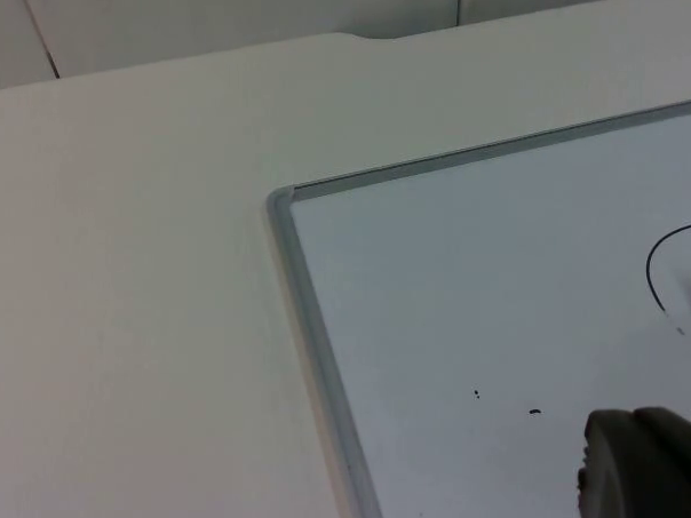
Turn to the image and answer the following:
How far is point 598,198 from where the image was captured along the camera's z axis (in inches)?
20.34

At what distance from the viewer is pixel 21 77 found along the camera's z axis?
0.635 metres

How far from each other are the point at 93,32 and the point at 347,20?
0.233m

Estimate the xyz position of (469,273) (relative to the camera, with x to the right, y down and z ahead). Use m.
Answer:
(0.085, 0.010, 0.478)

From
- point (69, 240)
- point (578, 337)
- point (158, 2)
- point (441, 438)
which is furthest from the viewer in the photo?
point (158, 2)

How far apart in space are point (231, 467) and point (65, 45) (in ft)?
1.386

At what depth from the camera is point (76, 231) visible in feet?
1.699

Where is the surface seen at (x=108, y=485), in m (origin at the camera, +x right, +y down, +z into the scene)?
(-0.130, 0.125, 0.390)

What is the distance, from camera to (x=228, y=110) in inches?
23.76

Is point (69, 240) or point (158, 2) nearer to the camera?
point (69, 240)

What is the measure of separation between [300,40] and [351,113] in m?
0.121

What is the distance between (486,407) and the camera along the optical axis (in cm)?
41.3

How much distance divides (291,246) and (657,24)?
42.2 centimetres

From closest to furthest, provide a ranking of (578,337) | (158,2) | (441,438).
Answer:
(441,438) → (578,337) → (158,2)

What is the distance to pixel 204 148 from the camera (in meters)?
0.574

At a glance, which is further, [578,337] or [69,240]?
[69,240]

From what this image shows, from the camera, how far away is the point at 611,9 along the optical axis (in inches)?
26.72

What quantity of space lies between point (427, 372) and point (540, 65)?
0.334 meters

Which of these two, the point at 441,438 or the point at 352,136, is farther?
the point at 352,136

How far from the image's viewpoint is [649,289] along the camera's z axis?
1.516ft

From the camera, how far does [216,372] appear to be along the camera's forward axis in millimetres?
436

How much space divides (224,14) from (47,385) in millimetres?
375

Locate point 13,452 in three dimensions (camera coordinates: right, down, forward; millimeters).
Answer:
(-189, 110, 405)
